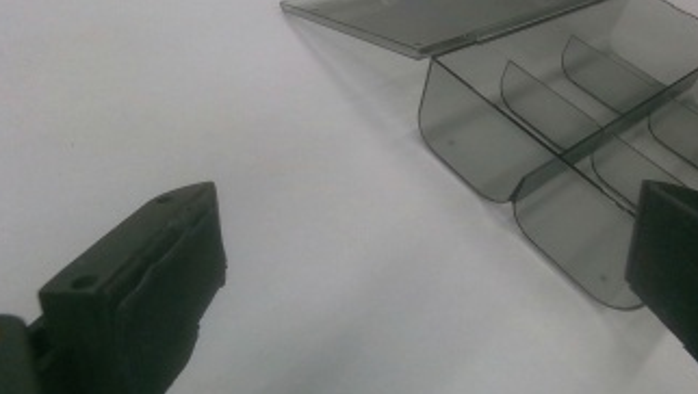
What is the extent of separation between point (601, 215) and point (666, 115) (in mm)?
121

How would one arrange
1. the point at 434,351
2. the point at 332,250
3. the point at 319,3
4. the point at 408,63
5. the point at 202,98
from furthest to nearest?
the point at 319,3
the point at 408,63
the point at 202,98
the point at 332,250
the point at 434,351

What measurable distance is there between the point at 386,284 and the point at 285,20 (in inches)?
7.13

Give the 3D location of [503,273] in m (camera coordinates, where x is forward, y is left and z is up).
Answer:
(0.184, -0.061, -0.030)

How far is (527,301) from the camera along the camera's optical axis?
6.95 inches

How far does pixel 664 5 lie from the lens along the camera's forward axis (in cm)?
26.6

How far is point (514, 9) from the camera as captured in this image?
319mm

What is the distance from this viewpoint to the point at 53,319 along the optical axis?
0.064 metres

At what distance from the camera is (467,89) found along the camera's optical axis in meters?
0.185

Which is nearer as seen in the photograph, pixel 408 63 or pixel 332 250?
pixel 332 250

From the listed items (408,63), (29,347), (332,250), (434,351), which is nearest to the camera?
(29,347)

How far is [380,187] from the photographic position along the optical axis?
20.5 cm

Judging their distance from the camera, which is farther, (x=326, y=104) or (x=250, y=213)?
(x=326, y=104)

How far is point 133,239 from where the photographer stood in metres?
0.074

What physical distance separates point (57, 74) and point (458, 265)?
20.4 centimetres

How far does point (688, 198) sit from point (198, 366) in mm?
140

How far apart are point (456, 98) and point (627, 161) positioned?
0.107 meters

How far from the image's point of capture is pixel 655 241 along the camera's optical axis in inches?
3.18

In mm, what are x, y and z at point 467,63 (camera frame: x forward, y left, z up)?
(213, -55, 62)

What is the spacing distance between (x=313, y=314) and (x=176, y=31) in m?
0.181

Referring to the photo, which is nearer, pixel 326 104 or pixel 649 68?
pixel 326 104

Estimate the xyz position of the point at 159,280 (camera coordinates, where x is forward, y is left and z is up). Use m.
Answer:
(0.072, 0.028, -0.012)

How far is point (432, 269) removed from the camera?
18.2 centimetres
